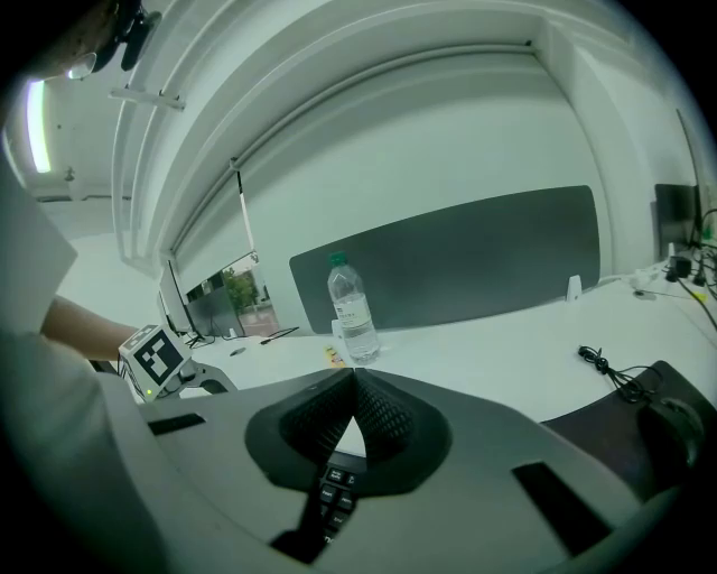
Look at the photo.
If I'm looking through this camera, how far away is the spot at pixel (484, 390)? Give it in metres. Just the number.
0.170

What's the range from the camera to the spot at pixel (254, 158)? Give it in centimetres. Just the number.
75.2

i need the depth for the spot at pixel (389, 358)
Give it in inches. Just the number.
12.3

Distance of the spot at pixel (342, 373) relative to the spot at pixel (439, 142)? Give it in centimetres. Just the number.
73.5

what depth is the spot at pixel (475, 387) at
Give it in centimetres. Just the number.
18.2

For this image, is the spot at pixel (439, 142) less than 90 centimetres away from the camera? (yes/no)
yes

